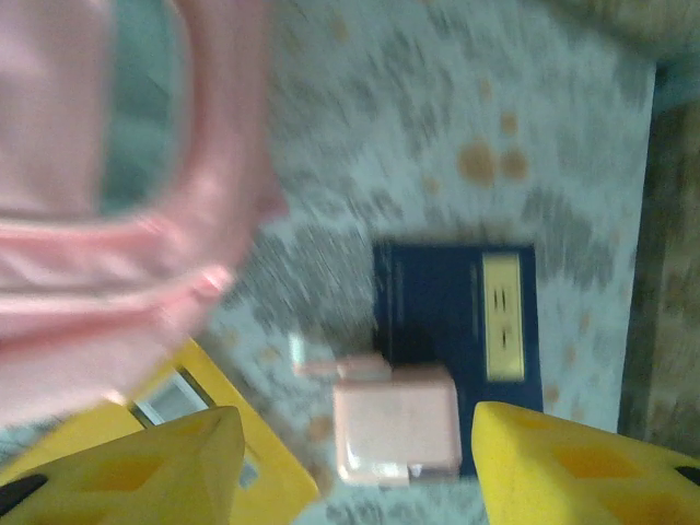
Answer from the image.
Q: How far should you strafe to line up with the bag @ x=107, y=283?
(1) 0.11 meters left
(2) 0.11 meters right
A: 1
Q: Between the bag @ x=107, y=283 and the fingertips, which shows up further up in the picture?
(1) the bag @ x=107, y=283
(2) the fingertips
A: 1
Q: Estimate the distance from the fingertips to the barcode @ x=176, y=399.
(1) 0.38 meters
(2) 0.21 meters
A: 2
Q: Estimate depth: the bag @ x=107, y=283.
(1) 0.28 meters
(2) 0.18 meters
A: 2
